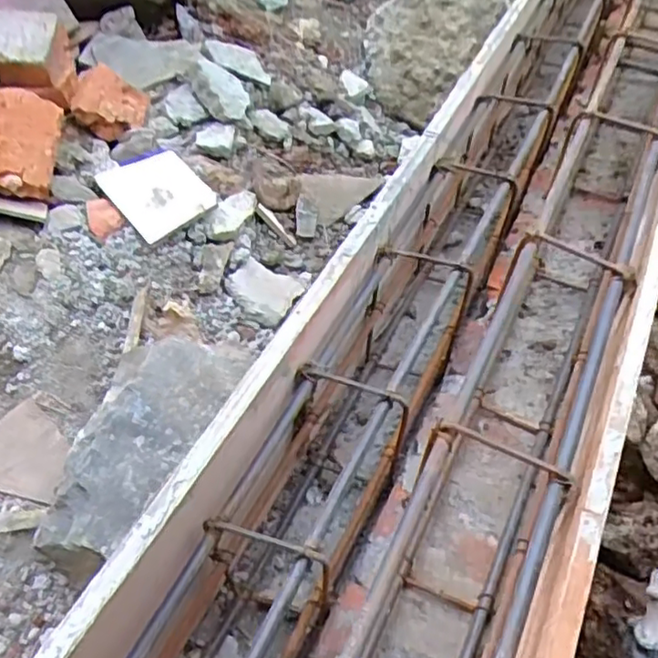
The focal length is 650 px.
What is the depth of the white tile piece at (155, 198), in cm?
78.2
